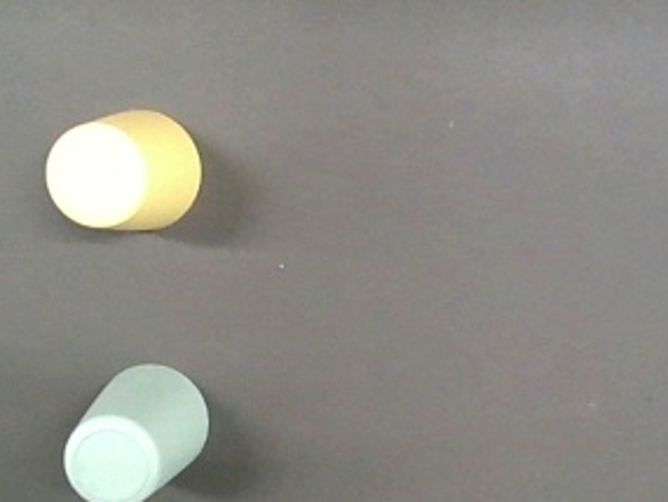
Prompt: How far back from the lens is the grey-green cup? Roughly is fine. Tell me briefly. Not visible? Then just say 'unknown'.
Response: Approximately 515 mm.

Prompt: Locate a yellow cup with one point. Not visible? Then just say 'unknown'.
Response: [123, 170]

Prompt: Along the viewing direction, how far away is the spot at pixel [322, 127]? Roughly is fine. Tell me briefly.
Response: About 576 mm from the camera.

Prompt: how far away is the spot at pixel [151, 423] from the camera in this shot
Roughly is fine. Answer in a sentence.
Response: I'd estimate 530 mm.

